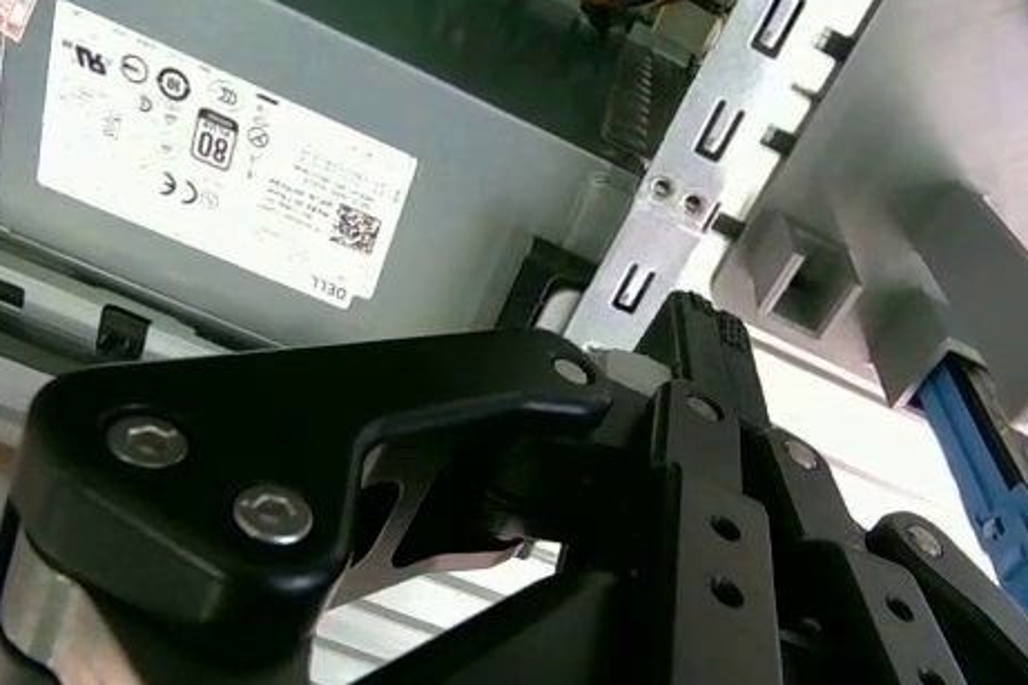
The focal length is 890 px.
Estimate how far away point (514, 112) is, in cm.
18.6
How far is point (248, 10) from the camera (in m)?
0.176
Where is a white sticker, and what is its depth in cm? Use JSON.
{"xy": [157, 139], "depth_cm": 19.0}
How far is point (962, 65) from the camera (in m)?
0.319
